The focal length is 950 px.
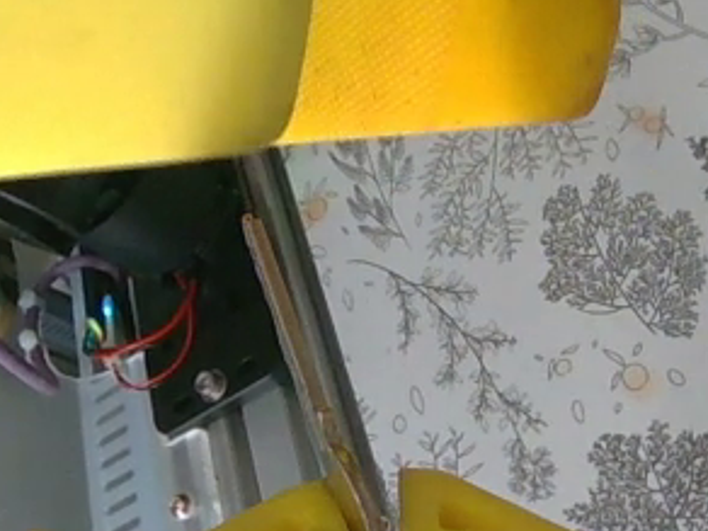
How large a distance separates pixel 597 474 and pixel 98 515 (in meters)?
0.226

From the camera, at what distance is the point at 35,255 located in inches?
20.27

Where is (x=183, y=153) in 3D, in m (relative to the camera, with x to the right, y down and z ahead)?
(-0.012, -0.008, 0.064)

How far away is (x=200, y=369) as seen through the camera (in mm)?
417

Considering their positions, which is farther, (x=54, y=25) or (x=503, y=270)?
(x=503, y=270)

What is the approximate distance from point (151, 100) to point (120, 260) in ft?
1.211

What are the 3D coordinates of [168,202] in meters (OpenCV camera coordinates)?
(-0.080, -0.028, 0.410)

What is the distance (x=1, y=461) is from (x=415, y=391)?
230 mm

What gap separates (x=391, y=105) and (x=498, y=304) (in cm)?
24.8

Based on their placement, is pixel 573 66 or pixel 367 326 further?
pixel 367 326

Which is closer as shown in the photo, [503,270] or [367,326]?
[503,270]

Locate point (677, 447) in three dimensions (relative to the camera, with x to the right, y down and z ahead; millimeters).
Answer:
(103, 57, 308)

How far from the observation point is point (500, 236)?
0.371m

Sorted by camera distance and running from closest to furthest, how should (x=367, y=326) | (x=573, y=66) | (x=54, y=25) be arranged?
(x=54, y=25), (x=573, y=66), (x=367, y=326)

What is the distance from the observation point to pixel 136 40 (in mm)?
61

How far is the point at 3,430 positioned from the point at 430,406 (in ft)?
0.788

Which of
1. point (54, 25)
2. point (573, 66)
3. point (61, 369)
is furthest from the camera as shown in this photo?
point (61, 369)

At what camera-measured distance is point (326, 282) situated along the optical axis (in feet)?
1.343

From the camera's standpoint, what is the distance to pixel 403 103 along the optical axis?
0.119m

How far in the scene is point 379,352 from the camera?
38.2cm

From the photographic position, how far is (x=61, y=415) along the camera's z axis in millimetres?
465

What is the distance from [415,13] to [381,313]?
277 mm

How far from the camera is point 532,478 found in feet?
1.085
